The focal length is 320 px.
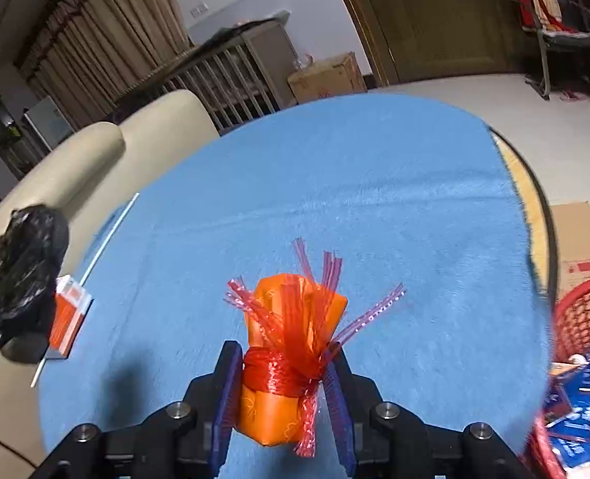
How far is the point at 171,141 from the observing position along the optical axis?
92.7 cm

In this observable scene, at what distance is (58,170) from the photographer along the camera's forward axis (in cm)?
61.1

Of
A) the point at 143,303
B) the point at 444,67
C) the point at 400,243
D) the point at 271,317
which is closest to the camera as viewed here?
the point at 271,317

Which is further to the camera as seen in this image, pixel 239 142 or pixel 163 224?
pixel 239 142

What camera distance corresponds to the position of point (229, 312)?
0.339 meters

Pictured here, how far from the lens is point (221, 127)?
2344 mm

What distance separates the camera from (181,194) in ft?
2.139

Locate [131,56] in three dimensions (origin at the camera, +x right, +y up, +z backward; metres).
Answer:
(-1.648, 1.942, -2.579)

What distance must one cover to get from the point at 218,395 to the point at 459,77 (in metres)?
2.715

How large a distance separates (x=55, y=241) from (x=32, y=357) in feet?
0.268

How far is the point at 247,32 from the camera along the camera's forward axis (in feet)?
5.806

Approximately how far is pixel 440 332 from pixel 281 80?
2263 millimetres

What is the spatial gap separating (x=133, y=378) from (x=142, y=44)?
129.13 inches

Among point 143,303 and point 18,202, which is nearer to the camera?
point 143,303

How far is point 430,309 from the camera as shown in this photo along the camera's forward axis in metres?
0.244

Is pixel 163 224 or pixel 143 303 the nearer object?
pixel 143 303

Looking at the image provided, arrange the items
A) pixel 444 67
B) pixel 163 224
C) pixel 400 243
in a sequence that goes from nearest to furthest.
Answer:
pixel 400 243 → pixel 163 224 → pixel 444 67

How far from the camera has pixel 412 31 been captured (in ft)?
6.434

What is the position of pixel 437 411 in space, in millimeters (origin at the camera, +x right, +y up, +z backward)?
(101, -117, -181)

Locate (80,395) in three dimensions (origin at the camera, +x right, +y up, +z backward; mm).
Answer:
(-300, -213, -330)

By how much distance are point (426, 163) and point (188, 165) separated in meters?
0.605

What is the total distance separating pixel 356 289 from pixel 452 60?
100.73 inches

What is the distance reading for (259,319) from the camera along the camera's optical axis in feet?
0.377
